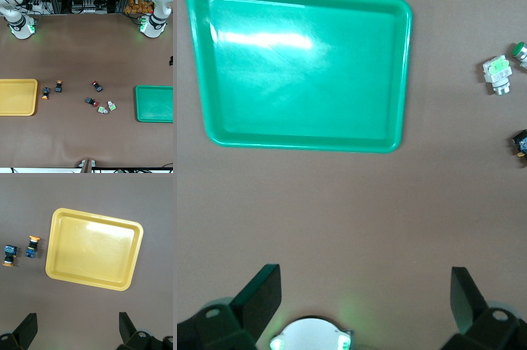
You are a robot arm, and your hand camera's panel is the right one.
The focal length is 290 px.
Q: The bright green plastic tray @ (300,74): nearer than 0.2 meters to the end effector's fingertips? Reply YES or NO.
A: NO
